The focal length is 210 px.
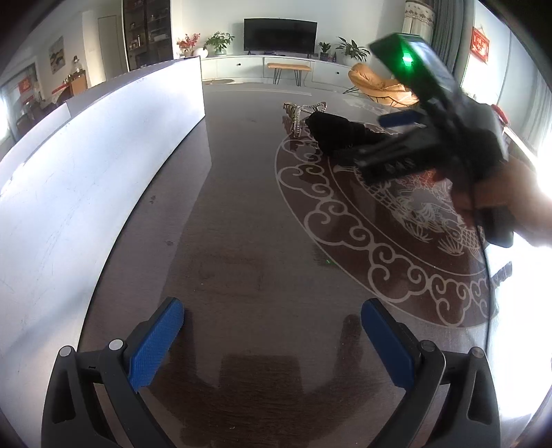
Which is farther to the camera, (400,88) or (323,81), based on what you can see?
(323,81)

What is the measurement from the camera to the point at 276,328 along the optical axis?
111 mm

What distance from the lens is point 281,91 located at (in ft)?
1.23

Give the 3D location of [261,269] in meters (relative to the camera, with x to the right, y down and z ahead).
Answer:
(-0.006, 0.019, 0.132)

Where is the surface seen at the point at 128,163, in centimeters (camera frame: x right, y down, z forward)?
(-11.4, -6.1, 13.6)

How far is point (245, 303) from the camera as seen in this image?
0.390 feet

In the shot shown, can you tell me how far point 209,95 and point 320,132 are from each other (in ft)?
1.02

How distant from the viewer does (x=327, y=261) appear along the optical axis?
0.14 meters

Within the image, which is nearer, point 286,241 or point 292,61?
point 286,241

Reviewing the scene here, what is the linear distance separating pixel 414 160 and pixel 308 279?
0.11 m

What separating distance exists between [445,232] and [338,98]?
37.6cm

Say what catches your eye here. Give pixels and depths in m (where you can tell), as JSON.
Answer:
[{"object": "television", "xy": [280, 34]}, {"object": "long white box", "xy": [86, 165]}, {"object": "orange lounge chair", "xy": [380, 85], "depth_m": 1.319}]

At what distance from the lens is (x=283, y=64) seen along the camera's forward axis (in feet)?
6.10

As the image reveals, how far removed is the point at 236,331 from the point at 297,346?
35 mm

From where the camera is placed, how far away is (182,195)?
16.9 cm

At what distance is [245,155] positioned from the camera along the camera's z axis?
0.21 metres

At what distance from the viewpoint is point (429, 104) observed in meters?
0.10

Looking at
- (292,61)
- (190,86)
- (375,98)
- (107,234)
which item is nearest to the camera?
(107,234)
